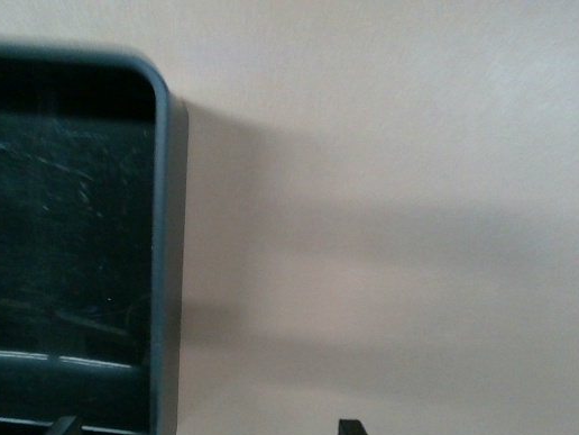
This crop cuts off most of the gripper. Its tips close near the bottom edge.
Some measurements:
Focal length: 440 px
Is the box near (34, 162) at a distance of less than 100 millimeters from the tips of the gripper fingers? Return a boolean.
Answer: false
